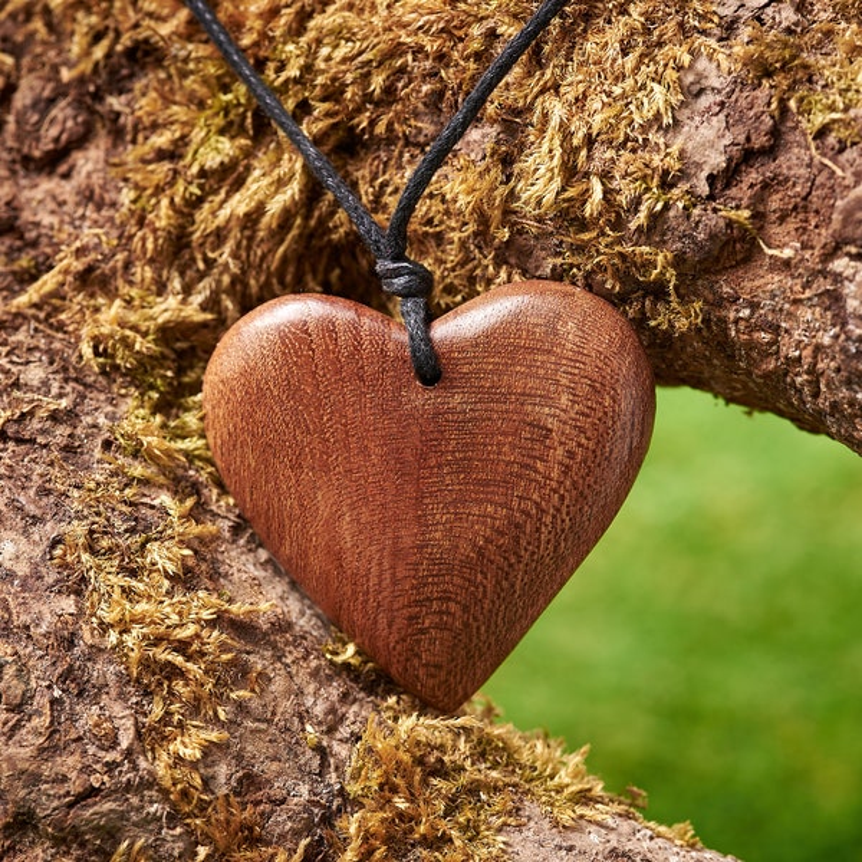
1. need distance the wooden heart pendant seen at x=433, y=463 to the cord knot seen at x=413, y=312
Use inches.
Somewhere around 0.6 inches.
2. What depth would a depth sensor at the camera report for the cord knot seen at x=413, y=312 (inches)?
Looks like 6.2 inches.
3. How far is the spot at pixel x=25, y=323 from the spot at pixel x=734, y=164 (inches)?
About 3.0 inches, straight-line.
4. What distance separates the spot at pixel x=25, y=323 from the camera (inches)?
Somewhere near 6.7 inches.
